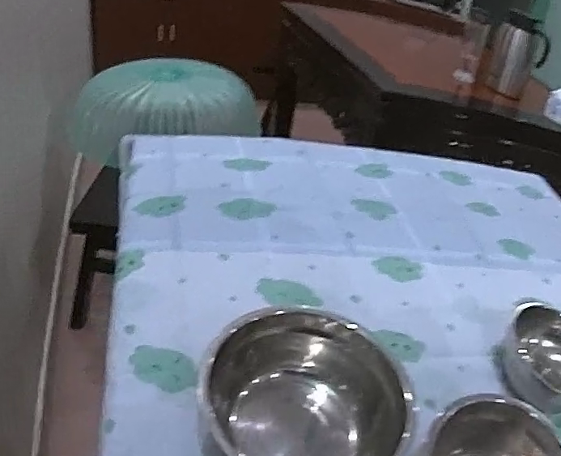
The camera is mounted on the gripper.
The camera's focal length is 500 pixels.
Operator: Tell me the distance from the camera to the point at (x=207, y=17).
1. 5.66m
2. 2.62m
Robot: 2
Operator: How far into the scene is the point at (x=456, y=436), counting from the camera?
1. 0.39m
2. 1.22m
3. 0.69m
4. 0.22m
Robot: 1
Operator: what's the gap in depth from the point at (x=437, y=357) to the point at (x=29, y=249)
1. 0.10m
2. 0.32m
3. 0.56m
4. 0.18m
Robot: 3
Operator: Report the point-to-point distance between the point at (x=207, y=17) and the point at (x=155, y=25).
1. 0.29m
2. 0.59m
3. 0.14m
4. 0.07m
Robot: 1
